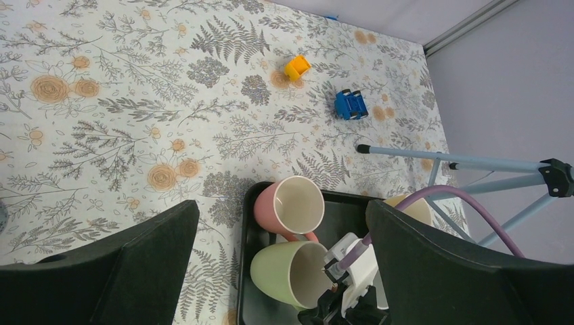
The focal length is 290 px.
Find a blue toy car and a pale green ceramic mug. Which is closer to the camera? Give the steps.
Blue toy car: at (349, 103), depth ≈ 59.7 cm
Pale green ceramic mug: at (288, 270), depth ≈ 34.8 cm
Depths: 34.8 < 59.7
Closer: pale green ceramic mug
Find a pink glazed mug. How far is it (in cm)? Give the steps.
Pixel: (290, 203)
Edge pixels: (256, 200), (323, 214)
Apparent size = √((323 - 256)² + (214 - 200)²) = 68 px
Actual size ≈ 9.9 cm
Distance = focal length · actual size / apparent size = 290 · 9.9 / 68 = 42.2 cm
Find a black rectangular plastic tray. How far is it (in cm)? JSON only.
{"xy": [262, 311], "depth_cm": 44.6}
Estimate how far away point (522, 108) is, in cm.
69.9
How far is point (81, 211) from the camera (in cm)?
36.7
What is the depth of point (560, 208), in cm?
64.8
